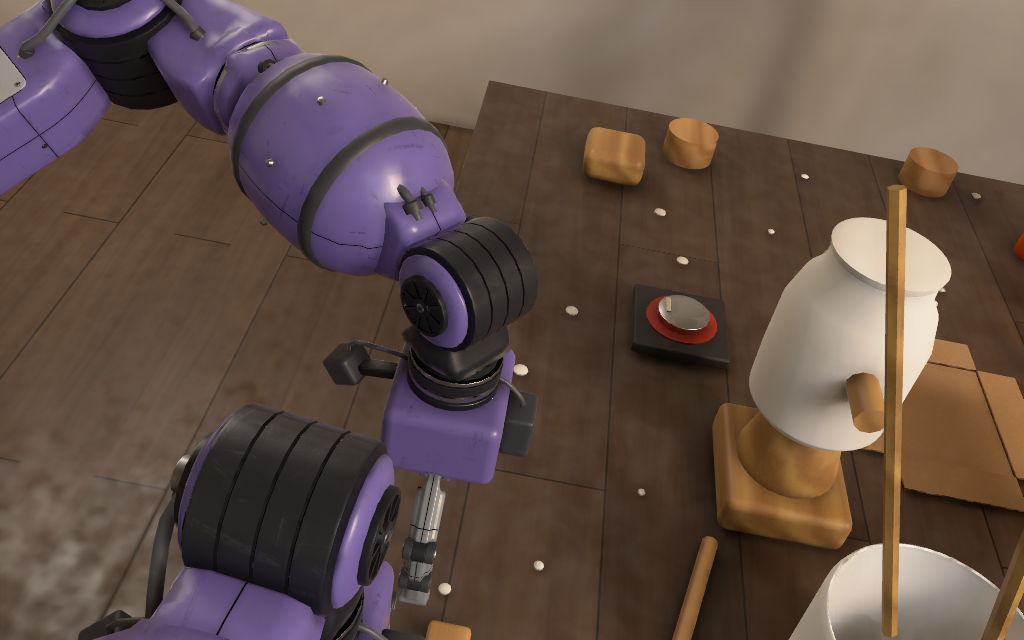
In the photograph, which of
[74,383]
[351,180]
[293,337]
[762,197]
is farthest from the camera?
[293,337]

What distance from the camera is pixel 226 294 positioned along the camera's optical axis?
2251 mm

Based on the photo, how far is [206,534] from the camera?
13.70 inches

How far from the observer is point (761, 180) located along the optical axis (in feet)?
5.007

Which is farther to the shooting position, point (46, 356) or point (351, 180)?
point (46, 356)

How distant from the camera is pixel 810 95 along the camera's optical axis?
278.7 cm

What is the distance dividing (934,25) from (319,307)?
1.812 metres

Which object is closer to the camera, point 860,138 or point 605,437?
point 605,437

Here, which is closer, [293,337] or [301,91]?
[301,91]

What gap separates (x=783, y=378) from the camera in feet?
2.891

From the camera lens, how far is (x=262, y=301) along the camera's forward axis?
7.388 ft

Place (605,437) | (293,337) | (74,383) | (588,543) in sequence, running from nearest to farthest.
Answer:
(588,543)
(605,437)
(74,383)
(293,337)

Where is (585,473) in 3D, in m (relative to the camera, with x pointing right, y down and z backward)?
(0.077, 0.161, -1.011)

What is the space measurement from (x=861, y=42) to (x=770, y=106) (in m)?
0.298

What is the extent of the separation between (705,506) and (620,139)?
0.648 m

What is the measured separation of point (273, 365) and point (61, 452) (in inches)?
17.93

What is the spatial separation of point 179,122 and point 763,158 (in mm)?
1840

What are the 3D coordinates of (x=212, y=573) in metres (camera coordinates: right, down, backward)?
(-0.109, 0.092, -0.350)

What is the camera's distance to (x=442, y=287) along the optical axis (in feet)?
1.854

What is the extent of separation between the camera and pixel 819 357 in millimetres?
841

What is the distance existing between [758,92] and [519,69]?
70.0 cm

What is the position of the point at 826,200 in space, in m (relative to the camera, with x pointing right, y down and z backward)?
(0.493, -0.187, -1.510)

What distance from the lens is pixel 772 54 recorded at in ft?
8.931
